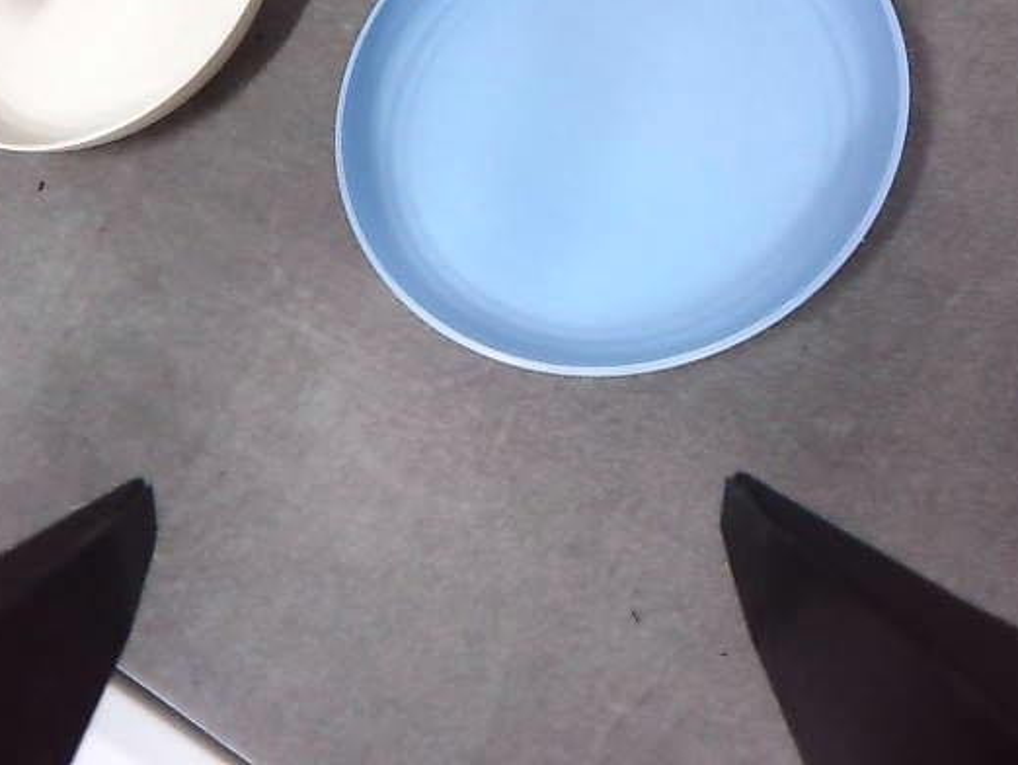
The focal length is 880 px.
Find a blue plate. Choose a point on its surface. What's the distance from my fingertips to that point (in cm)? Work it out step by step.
Where the fingertips would meet: at (445, 505), depth ≈ 12.3 cm
Blue plate: at (625, 112), depth ≈ 33.5 cm
Forward = object depth - fingertip depth = 33.5 - 12.3 = 21.2 cm
Right of the fingertips ≈ 7.0 cm
Down from the fingertips ≈ -9.9 cm
Distance = sqrt(forward^2 + right^2 + down^2) = sqrt(21.2^2 + 7.0^2 + (-9.9)^2) = 24.4 cm
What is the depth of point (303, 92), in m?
0.38
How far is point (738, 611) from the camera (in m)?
0.28
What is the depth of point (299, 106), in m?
0.38
